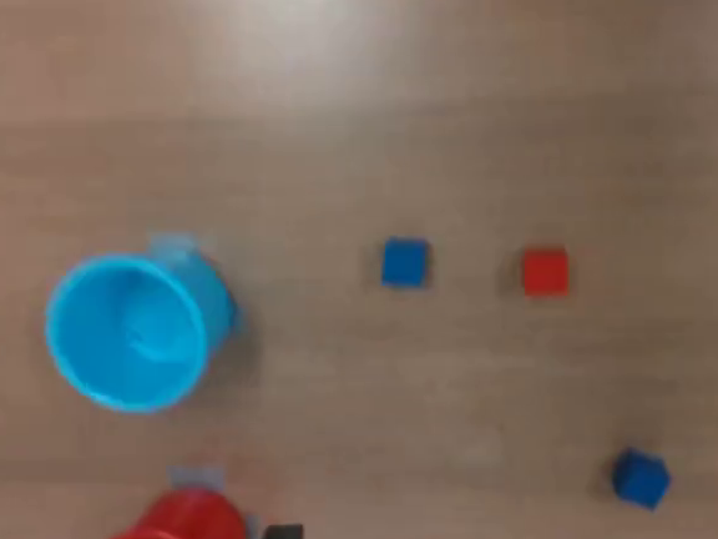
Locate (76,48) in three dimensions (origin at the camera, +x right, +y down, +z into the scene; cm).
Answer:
(-18.4, -14.5, 50.6)

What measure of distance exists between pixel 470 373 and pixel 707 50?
0.803 ft

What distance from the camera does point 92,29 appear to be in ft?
1.647

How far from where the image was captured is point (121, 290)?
524 mm

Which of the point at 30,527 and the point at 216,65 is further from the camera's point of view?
the point at 30,527

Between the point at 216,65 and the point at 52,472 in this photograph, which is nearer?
the point at 216,65

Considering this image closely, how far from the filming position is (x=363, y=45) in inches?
18.86

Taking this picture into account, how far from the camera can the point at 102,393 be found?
475 millimetres

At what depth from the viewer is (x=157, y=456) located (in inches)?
22.11

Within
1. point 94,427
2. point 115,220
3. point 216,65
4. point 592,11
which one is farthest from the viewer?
point 94,427

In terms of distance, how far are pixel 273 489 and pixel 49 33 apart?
348 mm

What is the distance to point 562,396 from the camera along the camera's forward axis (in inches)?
19.99

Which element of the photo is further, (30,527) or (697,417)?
(30,527)

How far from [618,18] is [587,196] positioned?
0.347 feet

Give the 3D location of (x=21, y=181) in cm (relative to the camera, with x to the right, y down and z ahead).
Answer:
(-23.2, -6.0, 53.1)

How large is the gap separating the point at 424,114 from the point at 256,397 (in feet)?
0.749

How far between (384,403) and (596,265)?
0.169 metres

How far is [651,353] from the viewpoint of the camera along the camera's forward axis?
1.619ft

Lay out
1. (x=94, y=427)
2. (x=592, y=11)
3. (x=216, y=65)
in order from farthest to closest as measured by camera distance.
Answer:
(x=94, y=427), (x=216, y=65), (x=592, y=11)

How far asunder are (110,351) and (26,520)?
180 millimetres

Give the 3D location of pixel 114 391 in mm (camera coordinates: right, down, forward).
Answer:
(-154, 76, 481)

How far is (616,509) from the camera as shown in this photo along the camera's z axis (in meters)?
0.520

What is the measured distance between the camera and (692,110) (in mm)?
460
